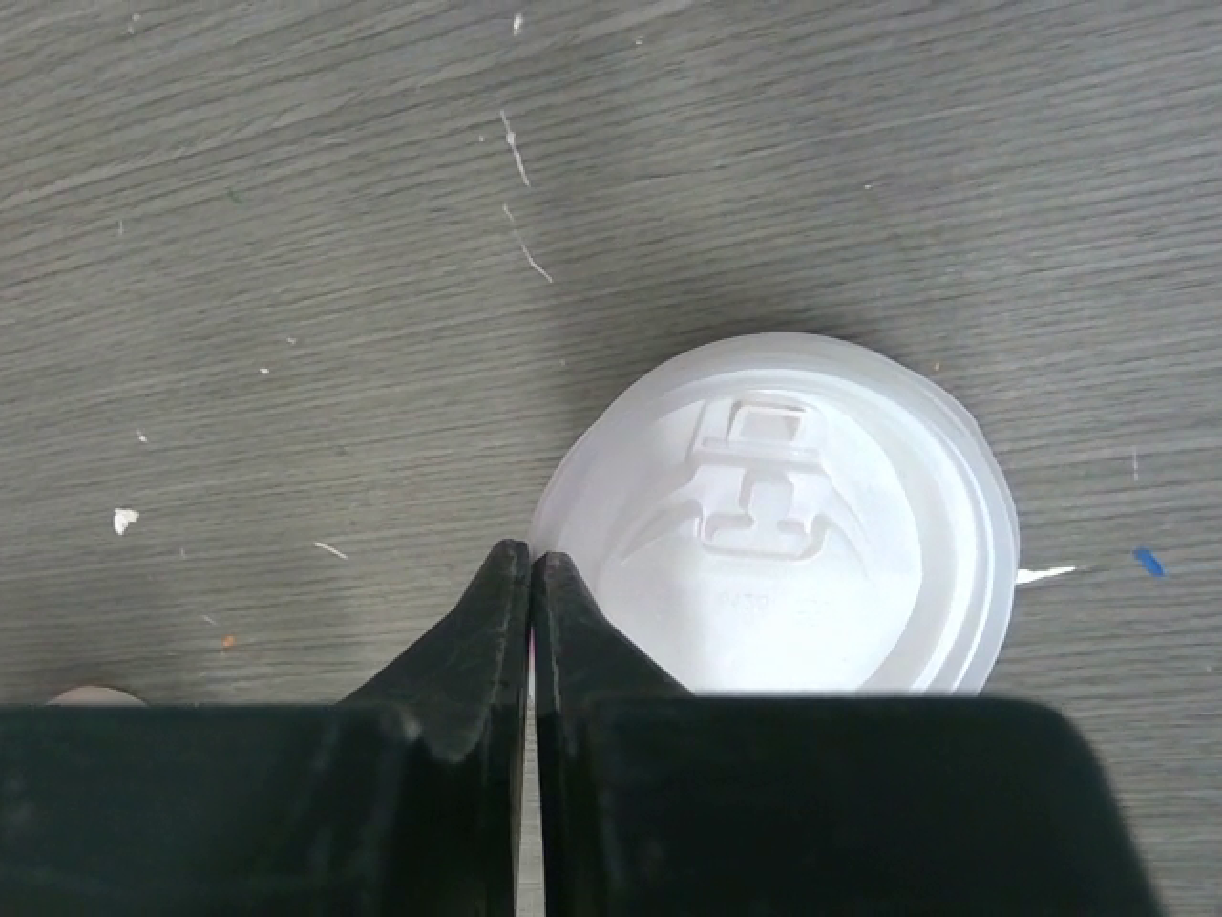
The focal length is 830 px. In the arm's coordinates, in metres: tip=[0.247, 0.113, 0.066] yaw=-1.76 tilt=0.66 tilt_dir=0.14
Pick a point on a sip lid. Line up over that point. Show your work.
Sip lid: pixel (774, 511)
Where the gripper would land: (590, 485)
Gap right in the picture ≈ 0.043 m
Gap up in the picture ≈ 0.005 m, ignoring height (the point only appears below the landing spot because of the viewpoint)
Picture right, in the arm's axes = (cos(yaw), sin(yaw)) = (cos(-1.76), sin(-1.76)) = (-0.188, -0.982)
Picture up, in the arm's axes = (-sin(yaw), cos(yaw)) = (0.982, -0.188)
Move = gap right · picture right + gap up · picture up = 0.043 · (-0.188, -0.982) + 0.005 · (0.982, -0.188) = (-0.003, -0.043) m
New position = tip + move = (0.247, 0.113) + (-0.003, -0.043) = (0.244, 0.070) m
Distance to move = √((-0.003)² + (-0.043)²) = 0.043 m
Lined up to begin with (within 0.02 m)? 0.043 ≥ 0.02, so no
